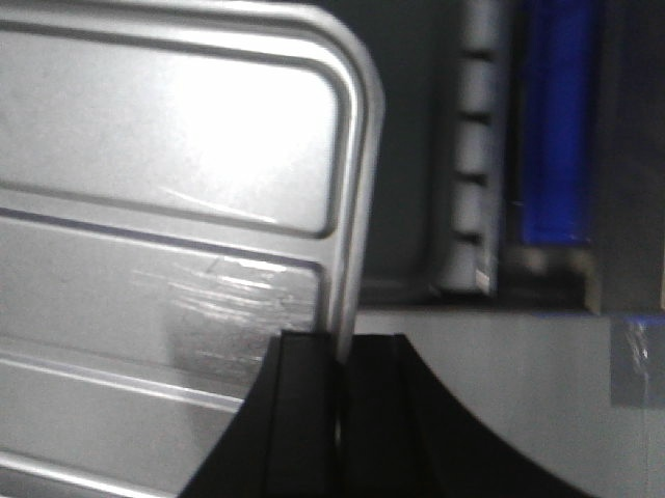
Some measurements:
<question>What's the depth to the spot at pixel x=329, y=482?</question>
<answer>2.7 inches</answer>
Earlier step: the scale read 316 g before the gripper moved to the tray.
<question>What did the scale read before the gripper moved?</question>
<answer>316 g</answer>
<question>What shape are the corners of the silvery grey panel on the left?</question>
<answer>The corners are rounded.</answer>
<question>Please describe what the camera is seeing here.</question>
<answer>A silvery grey panel or tray with raised, rounded rims fills the left side, and black gripper-like parts come in from the bottom. Behind it, on the right, there is a dark area, a row of pale blocky shapes and a bright blue strip, all blurry.</answer>
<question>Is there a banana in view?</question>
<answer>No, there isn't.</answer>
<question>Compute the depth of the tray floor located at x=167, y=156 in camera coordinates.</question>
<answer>4.6 inches</answer>
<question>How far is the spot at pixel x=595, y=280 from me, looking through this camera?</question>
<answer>10.5 inches</answer>
